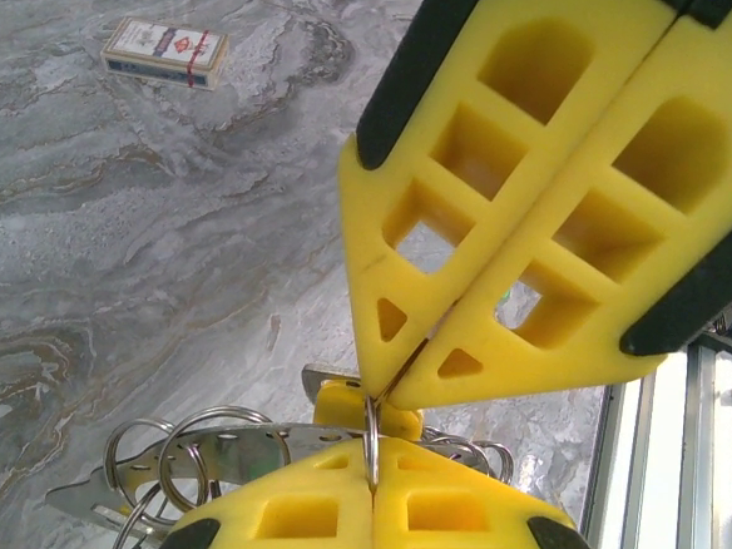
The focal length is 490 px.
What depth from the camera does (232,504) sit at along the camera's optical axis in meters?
0.07

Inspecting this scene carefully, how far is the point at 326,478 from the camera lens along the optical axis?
0.07 metres

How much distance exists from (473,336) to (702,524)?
29.0 centimetres

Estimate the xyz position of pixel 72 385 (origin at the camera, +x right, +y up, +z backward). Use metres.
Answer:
(-0.153, -0.058, -0.252)

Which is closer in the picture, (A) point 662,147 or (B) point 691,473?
(A) point 662,147

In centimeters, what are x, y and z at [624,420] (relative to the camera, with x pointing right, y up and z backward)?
(15.8, -8.9, -29.6)

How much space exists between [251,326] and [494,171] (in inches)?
9.44

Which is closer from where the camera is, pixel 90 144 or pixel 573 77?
pixel 573 77

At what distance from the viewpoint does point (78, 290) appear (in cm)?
28.4

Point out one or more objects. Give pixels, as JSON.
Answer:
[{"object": "keyring", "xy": [370, 426]}]

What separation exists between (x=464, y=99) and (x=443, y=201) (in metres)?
0.01

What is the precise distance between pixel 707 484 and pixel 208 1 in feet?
1.87

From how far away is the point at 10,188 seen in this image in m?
0.32

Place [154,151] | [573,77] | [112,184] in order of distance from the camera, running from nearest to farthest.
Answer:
1. [573,77]
2. [112,184]
3. [154,151]

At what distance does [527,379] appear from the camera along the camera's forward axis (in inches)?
2.71

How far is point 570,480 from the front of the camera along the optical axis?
0.27 m

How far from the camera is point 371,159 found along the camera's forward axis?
68 millimetres

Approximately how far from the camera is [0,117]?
0.35 metres
